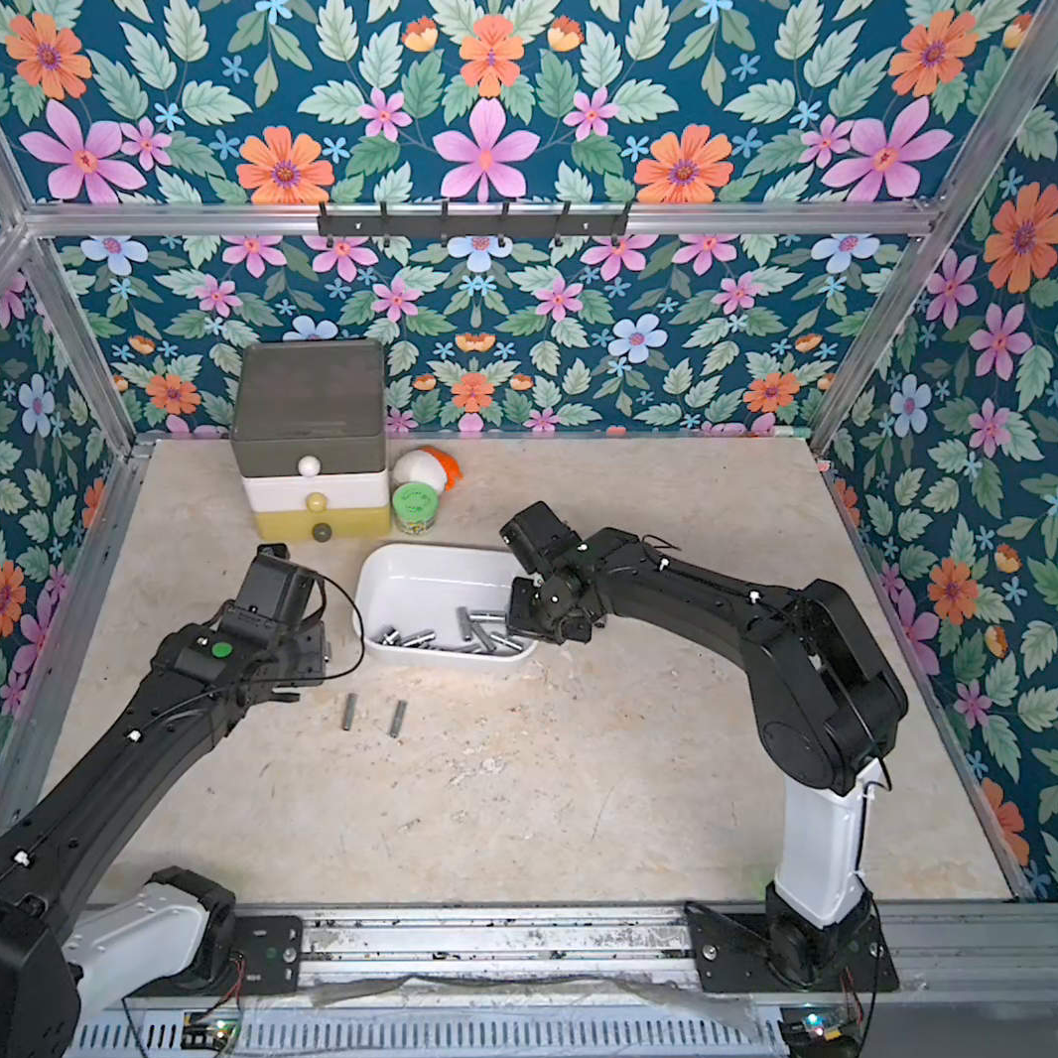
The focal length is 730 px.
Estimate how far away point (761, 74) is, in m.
0.827
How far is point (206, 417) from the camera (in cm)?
122.5
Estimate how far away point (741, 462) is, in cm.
120.6
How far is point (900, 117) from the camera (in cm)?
86.8
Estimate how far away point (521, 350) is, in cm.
114.4
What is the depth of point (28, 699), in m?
0.990
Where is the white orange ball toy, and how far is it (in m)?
(429, 465), 1.121 m
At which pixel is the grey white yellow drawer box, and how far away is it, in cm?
(310, 434), 94.2 cm
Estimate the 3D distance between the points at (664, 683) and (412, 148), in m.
0.748
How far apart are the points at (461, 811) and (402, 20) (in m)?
0.886
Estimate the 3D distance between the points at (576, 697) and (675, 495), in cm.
38.7
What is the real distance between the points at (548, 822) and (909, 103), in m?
0.940
